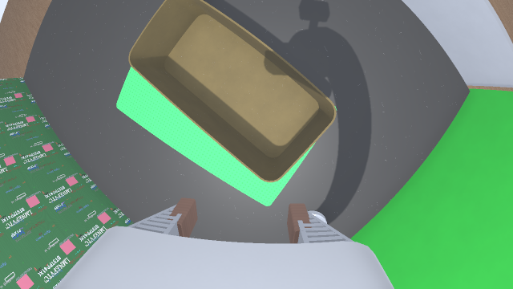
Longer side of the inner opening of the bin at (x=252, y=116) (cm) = 37
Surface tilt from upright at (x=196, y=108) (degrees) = 0
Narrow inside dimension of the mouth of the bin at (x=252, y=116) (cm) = 17
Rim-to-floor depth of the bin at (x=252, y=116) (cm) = 14
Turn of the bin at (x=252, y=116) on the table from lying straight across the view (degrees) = 40
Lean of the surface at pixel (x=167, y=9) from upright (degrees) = 0
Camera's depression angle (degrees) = 76
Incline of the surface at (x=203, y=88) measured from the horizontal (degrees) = 0
